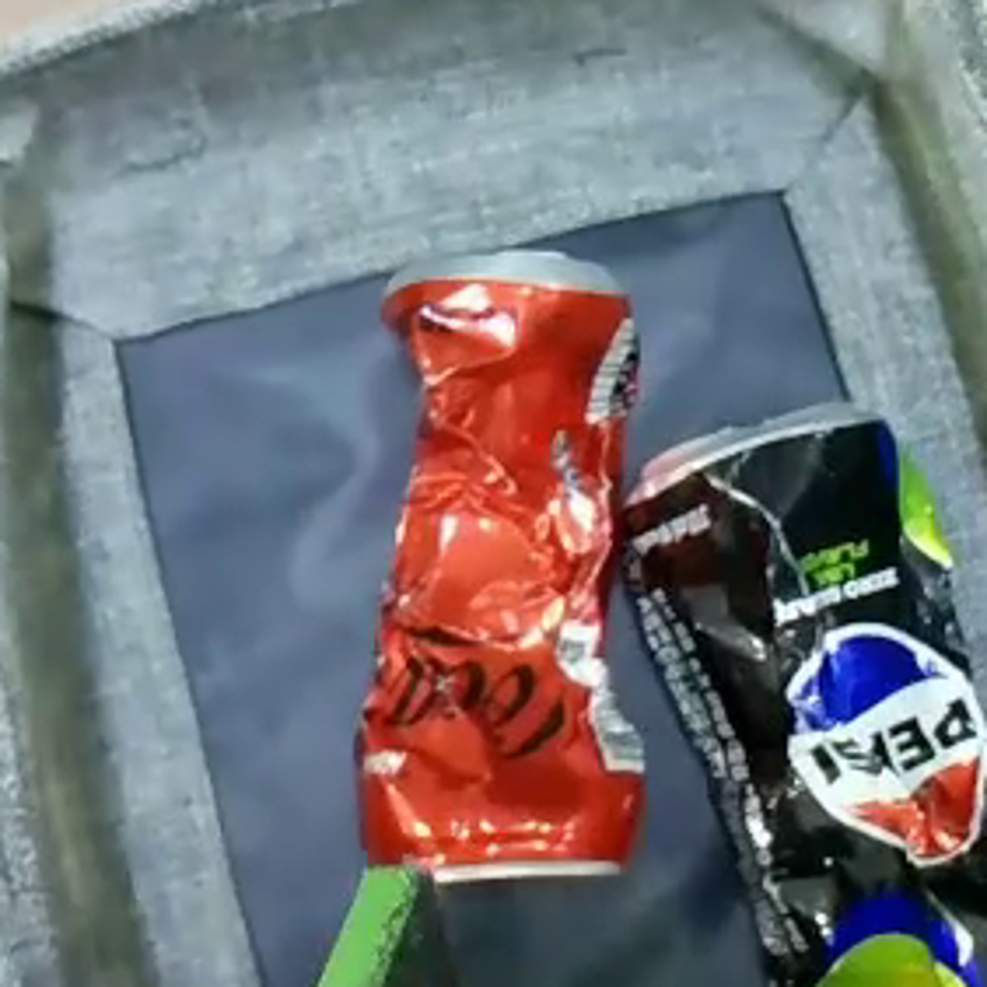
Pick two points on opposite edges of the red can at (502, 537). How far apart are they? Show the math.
Real size ~ 11.6 cm
Endpoints: (502, 253), (502, 876)
Size in pixels = 876 - 253 = 623 px
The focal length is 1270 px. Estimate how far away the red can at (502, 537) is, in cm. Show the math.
Depth = focal length * real size / size in pixels = 1270 * 11.6 / 623 = 23.6 cm
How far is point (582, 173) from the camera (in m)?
0.285
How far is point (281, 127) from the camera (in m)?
0.262
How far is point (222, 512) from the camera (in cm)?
27.4
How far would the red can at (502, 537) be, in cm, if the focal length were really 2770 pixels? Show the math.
Depth = focal length * real size / size in pixels = 2770 * 11.6 / 623 = 51.6 cm
